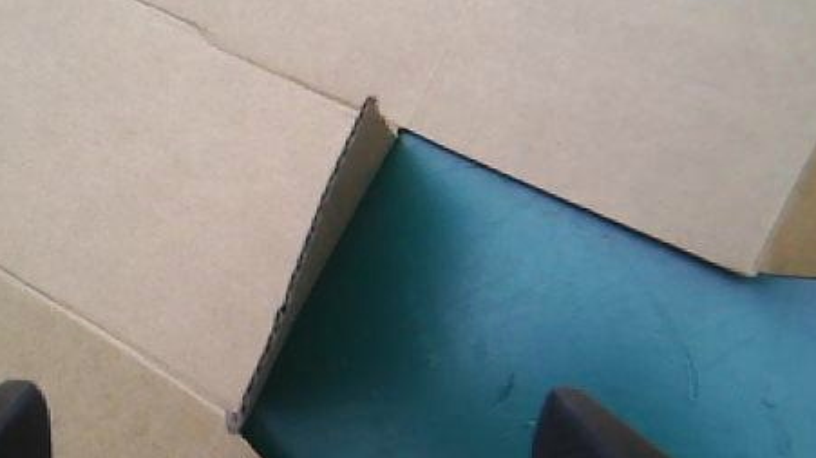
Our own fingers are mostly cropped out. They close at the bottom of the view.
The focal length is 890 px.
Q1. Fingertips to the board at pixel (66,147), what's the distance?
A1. about 21.4 centimeters

